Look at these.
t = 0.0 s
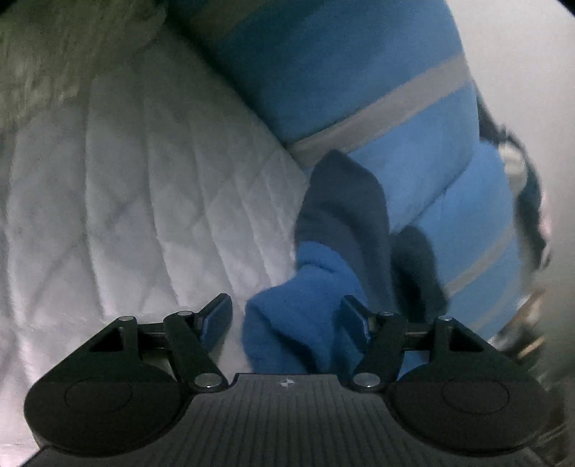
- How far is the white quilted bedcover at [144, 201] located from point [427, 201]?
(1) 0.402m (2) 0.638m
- 1
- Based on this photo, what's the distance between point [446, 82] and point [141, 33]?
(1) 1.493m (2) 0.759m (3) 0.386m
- 3
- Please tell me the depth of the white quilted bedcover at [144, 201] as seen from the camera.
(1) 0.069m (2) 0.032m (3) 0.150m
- 3
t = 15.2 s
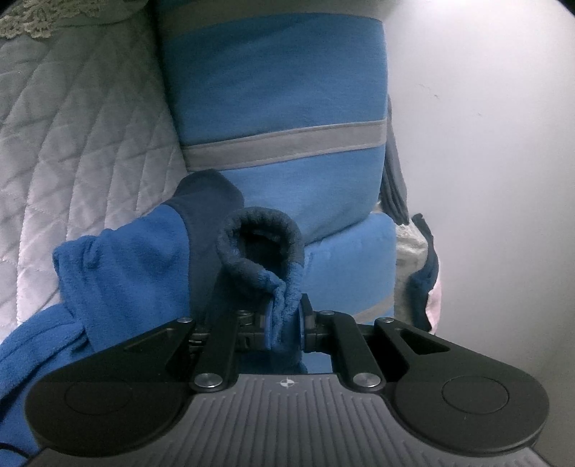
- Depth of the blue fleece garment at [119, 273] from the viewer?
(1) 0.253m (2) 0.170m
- 2
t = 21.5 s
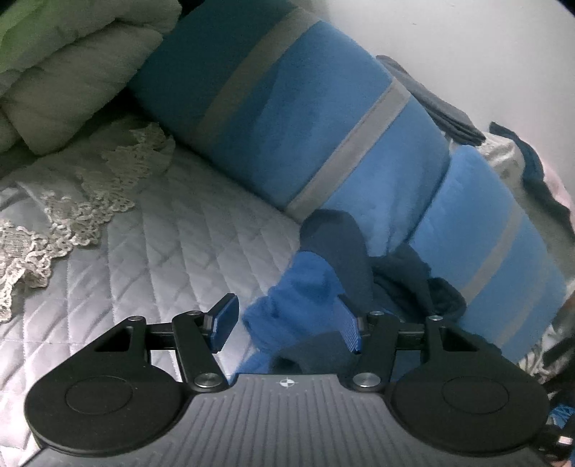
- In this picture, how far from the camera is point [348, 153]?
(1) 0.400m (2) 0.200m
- 1
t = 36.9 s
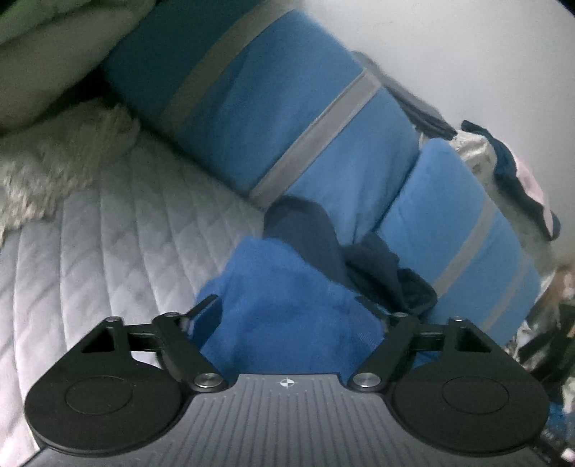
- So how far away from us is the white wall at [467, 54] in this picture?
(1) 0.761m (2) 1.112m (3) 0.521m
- 3
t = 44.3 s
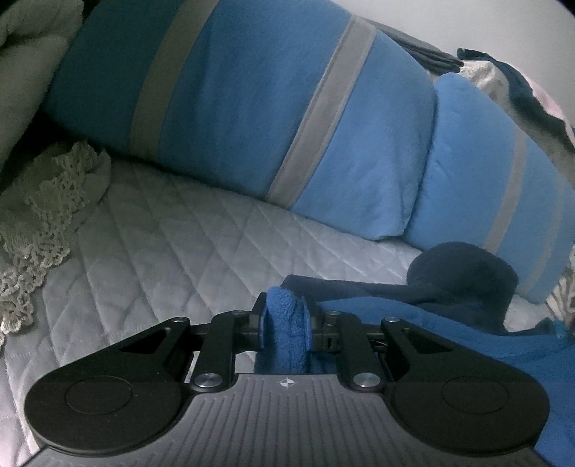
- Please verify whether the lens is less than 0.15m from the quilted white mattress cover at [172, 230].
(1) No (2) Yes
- 1
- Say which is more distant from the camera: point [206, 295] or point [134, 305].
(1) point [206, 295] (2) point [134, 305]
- 1
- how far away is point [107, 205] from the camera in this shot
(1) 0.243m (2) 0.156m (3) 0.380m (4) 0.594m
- 1
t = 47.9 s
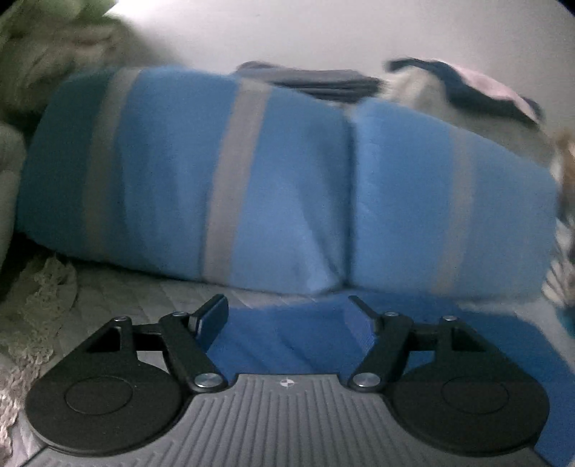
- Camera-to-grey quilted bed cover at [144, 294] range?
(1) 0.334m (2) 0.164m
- 1
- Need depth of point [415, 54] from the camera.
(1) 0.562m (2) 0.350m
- 1
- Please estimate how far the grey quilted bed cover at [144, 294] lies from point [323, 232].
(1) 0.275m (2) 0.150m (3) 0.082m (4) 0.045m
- 1
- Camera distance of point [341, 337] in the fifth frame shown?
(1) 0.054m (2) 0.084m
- 2
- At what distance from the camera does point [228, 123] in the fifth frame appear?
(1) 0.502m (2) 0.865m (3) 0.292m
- 3
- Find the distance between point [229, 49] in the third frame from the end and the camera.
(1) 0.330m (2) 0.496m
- 1
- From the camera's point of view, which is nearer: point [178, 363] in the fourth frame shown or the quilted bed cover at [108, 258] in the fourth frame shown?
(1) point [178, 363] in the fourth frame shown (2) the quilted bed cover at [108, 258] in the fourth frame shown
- 1
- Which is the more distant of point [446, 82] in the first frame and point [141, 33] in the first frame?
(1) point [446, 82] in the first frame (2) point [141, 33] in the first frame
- 1
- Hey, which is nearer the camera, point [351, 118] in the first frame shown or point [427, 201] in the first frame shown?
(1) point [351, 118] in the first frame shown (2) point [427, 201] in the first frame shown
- 1
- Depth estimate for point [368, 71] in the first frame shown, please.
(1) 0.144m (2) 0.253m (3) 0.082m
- 2
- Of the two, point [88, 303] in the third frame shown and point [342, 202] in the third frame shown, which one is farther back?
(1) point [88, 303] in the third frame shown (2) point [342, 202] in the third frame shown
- 2
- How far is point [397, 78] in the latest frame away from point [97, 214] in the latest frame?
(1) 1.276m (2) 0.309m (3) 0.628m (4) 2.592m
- 3
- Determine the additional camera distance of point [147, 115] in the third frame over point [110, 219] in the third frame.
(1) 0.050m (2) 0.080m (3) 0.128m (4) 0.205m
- 3
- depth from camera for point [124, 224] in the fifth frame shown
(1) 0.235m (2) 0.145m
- 1
